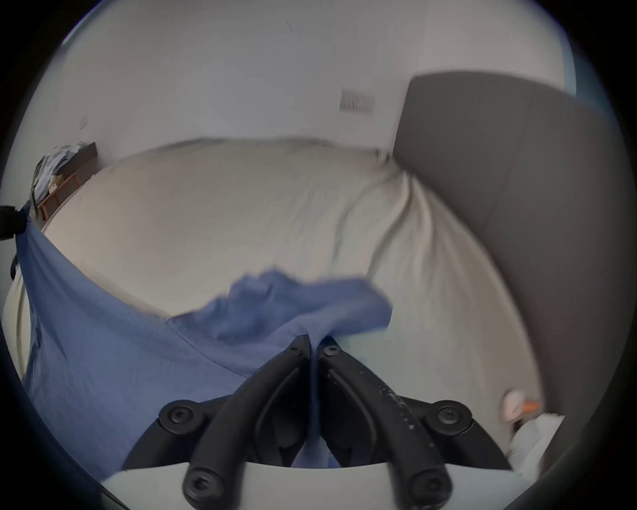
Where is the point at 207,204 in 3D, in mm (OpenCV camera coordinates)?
(-254, -118, 373)

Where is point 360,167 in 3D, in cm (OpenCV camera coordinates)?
(17.7, -37.7, 73.6)

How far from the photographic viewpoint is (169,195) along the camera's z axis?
390 millimetres

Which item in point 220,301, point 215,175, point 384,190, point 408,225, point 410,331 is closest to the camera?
point 220,301

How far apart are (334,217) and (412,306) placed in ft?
0.78

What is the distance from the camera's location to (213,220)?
331 millimetres

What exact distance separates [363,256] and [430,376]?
21.3cm

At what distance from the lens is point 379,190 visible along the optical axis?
0.56m

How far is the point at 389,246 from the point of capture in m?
0.35

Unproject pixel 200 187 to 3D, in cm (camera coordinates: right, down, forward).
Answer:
(-32.3, -18.5, 42.8)

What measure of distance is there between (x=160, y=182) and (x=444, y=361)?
32.78 inches

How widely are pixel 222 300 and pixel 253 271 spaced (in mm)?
67

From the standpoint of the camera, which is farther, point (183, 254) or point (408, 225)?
point (408, 225)

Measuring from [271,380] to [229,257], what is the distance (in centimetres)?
24.5

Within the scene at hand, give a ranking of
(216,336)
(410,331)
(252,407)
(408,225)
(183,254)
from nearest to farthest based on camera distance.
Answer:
(252,407) < (216,336) < (410,331) < (183,254) < (408,225)

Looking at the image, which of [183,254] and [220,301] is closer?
[220,301]

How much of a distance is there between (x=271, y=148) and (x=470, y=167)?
814 millimetres

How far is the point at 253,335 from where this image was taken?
0.19 metres

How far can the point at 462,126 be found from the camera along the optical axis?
373 millimetres

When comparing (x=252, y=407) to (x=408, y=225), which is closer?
(x=252, y=407)

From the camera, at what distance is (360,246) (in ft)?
1.10

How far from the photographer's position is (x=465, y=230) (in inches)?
16.76

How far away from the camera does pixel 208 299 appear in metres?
0.21
